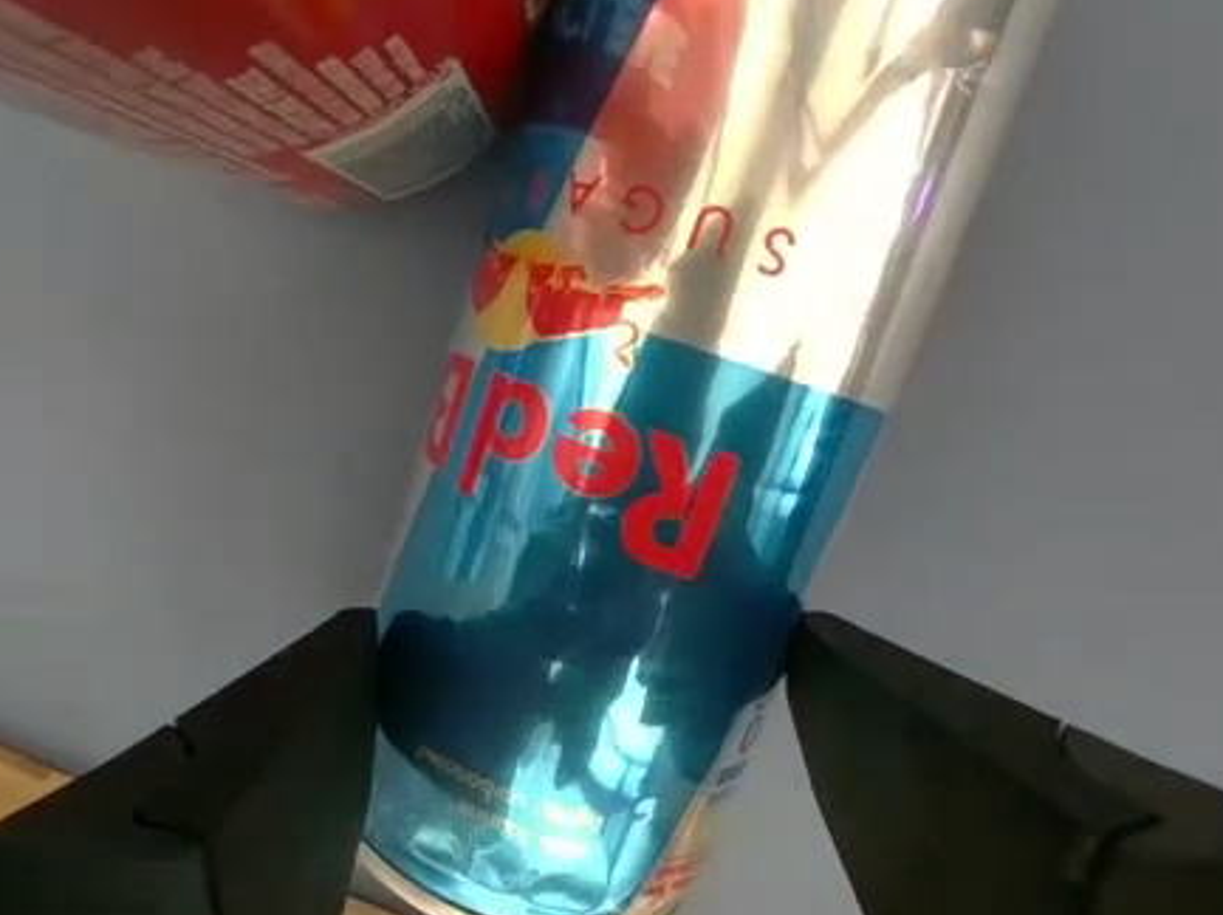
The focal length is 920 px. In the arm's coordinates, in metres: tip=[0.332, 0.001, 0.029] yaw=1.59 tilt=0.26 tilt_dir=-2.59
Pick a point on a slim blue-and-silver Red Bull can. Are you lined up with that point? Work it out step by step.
Slim blue-and-silver Red Bull can: at (622, 515)
Where the gripper would land: (587, 653)
Gap right in the image ≈ 0.004 m
Gap up in the image ≈ 0.019 m
Image right, in the arm's axes = (cos(yaw), sin(yaw)) = (cos(1.59), sin(1.59)) = (-0.019, 1.000)
Image up, in the arm's axes = (-sin(yaw), cos(yaw)) = (-1.000, -0.019)
Move = gap right · image right + gap up · image up = 0.004 · (-0.019, 1.000) + 0.019 · (-1.000, -0.019) = (-0.019, 0.004) m
New position = tip + move = (0.332, 0.001) + (-0.019, 0.004) = (0.313, 0.005) m
Distance to move = √((-0.019)² + 0.004²) = 0.019 m
Lined up (within 0.02 m)? 0.019 < 0.02, so yes
